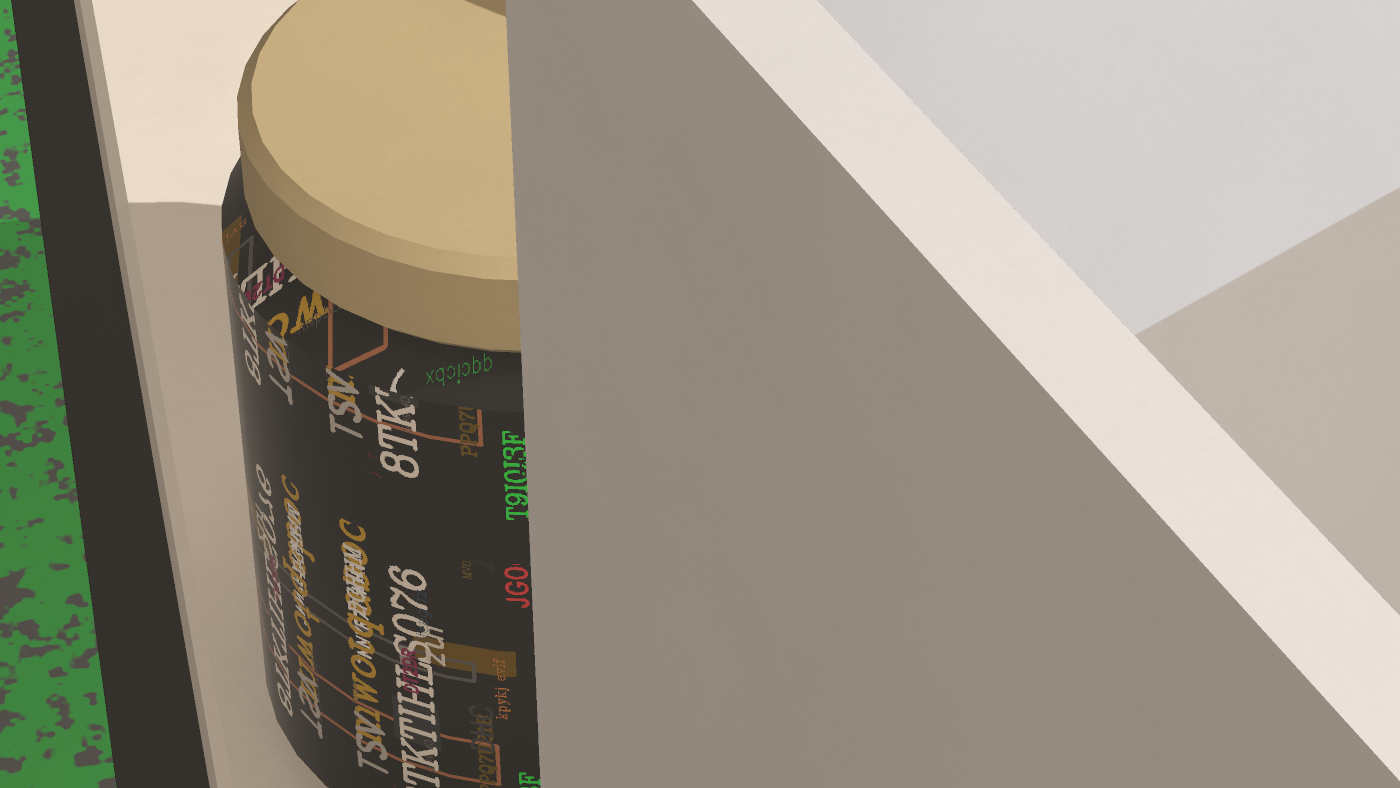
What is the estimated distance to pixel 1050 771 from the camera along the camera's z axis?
0.334 m

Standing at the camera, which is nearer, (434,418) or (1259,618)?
(1259,618)

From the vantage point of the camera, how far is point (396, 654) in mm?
557

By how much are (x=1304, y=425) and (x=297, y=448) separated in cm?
14.1

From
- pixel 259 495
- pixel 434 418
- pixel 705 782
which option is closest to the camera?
pixel 705 782

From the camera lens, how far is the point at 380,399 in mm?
529

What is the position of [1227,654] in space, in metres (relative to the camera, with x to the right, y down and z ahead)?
(0.037, 0.019, 0.300)

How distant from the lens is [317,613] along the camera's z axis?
0.564m

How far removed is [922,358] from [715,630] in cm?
6.9

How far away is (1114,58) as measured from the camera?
42.5cm

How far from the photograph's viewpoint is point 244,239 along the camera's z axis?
548mm

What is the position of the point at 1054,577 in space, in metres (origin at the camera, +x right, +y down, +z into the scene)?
(0.027, 0.014, 0.323)

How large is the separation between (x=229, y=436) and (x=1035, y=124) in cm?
25.5

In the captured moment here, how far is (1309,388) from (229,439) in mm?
232

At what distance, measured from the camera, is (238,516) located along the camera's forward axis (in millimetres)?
639

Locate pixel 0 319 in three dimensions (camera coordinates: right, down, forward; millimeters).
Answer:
(-280, -30, 1691)

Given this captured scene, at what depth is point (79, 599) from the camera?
156.1 centimetres

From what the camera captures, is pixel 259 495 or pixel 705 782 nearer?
pixel 705 782

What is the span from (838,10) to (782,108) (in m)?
0.062

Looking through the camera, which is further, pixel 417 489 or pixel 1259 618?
pixel 417 489

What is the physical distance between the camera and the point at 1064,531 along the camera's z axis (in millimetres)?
319

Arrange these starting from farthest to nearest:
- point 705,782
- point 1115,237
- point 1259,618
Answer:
point 1115,237
point 705,782
point 1259,618

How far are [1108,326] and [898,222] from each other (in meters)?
0.020
